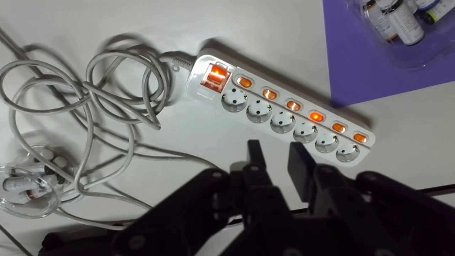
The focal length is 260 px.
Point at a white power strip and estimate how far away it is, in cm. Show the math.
Location: (274, 107)
Edges: (192, 68), (368, 152)
Span in the image = sqrt((368 - 192)^2 + (152 - 68)^2) = 195 px
Physical span: about 31.2 cm
Distance from the camera = focal length * physical span / span in the image = 260 * 31.2 / 195 = 41.6 cm
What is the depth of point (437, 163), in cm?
49.2
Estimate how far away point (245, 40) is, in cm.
38.2
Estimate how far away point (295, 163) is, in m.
0.155
